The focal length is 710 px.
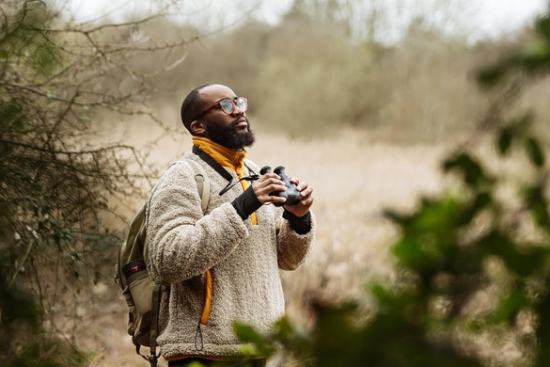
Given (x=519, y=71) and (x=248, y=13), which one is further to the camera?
(x=248, y=13)

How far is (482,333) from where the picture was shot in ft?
3.47

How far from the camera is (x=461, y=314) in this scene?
88 cm

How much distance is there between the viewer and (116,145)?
4.45 meters

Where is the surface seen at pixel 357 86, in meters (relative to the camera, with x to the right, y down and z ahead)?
(3.03, -3.56, 26.14)

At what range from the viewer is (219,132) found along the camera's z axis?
319 cm

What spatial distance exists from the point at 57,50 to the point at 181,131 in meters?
1.07

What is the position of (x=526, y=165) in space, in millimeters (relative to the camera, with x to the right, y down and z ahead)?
(332, -24, 950)

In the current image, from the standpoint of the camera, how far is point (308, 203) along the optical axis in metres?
3.04

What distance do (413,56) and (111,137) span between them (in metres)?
21.0

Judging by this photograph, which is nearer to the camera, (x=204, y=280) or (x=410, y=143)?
(x=204, y=280)

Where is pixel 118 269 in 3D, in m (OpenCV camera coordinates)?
(-0.70, 0.39, 3.15)

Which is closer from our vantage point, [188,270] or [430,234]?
[430,234]

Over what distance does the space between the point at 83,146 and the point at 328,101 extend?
70.7 ft

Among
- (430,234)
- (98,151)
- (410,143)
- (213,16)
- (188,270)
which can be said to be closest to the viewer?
(430,234)

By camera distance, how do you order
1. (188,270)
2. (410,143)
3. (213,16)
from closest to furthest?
(188,270) → (213,16) → (410,143)

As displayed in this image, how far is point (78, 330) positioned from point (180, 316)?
12.4 ft

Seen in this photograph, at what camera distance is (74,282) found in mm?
5164

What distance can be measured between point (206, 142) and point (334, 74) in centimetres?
2326

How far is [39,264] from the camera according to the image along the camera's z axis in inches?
176

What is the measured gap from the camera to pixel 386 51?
26.5 metres

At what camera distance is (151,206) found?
292cm

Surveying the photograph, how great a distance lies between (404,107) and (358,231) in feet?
48.8
